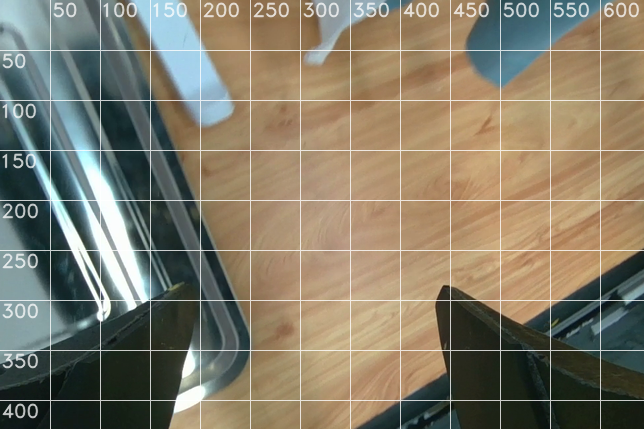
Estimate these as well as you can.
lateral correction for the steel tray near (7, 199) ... Left
